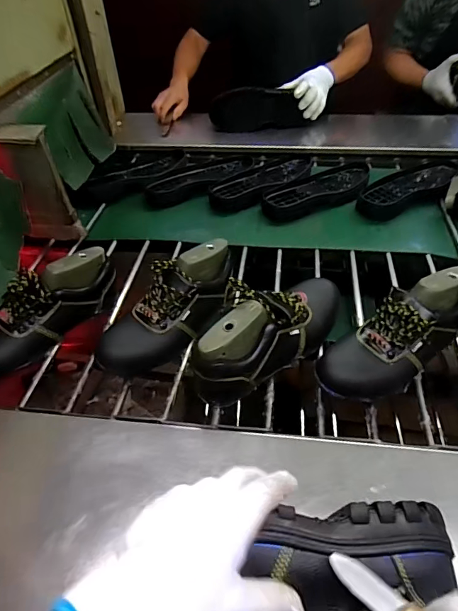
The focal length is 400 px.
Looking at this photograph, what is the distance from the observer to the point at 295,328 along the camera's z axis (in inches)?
22.75

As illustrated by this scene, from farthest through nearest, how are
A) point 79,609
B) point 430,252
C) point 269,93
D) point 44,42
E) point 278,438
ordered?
point 269,93 → point 44,42 → point 430,252 → point 278,438 → point 79,609

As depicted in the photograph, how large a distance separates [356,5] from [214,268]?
1133mm

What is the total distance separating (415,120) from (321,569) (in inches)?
52.56

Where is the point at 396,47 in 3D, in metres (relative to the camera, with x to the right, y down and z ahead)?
(0.581, -0.895, 1.382)

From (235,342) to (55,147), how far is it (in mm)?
652

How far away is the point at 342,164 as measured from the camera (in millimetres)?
1030

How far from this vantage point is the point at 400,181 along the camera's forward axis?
36.75 inches

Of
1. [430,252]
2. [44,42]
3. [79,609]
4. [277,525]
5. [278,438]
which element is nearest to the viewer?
[79,609]

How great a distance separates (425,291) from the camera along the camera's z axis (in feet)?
1.791

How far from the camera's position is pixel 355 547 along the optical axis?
12.55 inches

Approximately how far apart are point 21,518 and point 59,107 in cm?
82.4

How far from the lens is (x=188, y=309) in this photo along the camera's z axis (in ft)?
2.020

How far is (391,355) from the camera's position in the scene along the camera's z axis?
53.3 cm

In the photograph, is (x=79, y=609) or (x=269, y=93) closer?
(x=79, y=609)

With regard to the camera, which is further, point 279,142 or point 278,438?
point 279,142

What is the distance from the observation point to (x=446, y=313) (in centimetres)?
57.0

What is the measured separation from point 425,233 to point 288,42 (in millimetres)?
915

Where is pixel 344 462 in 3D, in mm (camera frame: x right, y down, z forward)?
(135, 183, 466)

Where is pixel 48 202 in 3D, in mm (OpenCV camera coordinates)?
(-348, -199, 768)

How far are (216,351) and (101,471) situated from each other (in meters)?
0.199

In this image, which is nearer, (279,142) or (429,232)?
(429,232)

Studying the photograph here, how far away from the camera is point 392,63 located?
1362 millimetres
